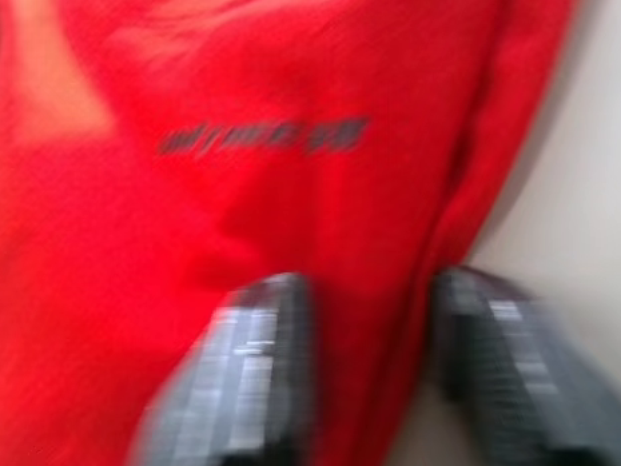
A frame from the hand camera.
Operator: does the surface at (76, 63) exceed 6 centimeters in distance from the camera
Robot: yes
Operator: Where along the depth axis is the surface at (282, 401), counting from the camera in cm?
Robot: 6.5 centimeters
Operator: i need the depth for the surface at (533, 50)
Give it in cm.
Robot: 10.1 centimeters
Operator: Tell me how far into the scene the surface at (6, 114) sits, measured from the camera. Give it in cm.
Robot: 14.9 centimeters
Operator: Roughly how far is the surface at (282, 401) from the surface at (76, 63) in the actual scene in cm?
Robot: 13.1 centimeters
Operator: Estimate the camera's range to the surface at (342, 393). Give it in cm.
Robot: 9.1 centimeters
